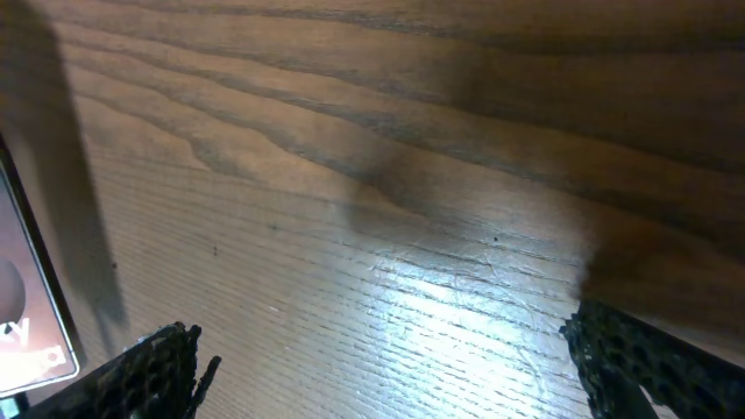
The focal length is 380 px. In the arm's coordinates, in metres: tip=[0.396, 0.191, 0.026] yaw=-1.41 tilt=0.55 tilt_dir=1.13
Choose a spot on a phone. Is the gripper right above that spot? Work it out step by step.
Phone: at (37, 354)
Where the gripper would land: (417, 299)
Gap right in the image ≈ -0.207 m
Gap up in the image ≈ -0.060 m
Image right, in the arm's axes = (cos(yaw), sin(yaw)) = (cos(-1.41), sin(-1.41)) = (0.160, -0.987)
Image up, in the arm's axes = (-sin(yaw), cos(yaw)) = (0.987, 0.160)
Move = gap right * image right + gap up * image up = -0.207 * (0.160, -0.987) + (-0.060) * (0.987, 0.160) = (-0.092, 0.195) m
Target = tip + move = (0.396, 0.191) + (-0.092, 0.195) = (0.304, 0.386) m
Length of the move = sqrt((-0.092)^2 + 0.195^2) = 0.216 m
Lined up (within 0.02 m)? 0.216 >= 0.02, so no
